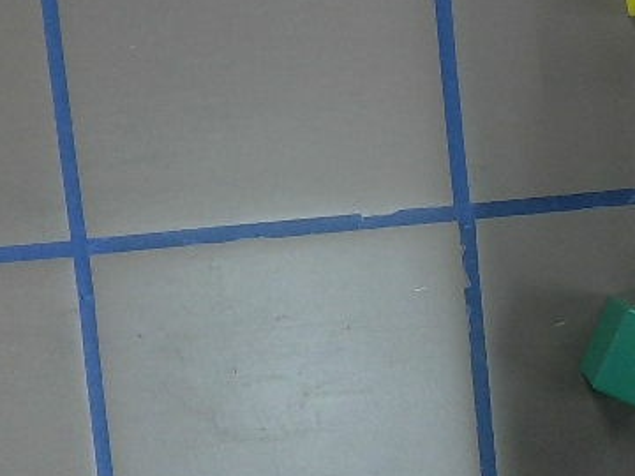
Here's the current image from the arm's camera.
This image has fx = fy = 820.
Pixel 265,166 is how far from the camera in cm?
50.5
Camera distance of pixel 163,16 in cm?
50.6
Need depth of pixel 179,332 from the camera. Give it in cm.
52.1
what's the real distance pixel 179,332 to pixel 265,166
Give it in cm.
11.6
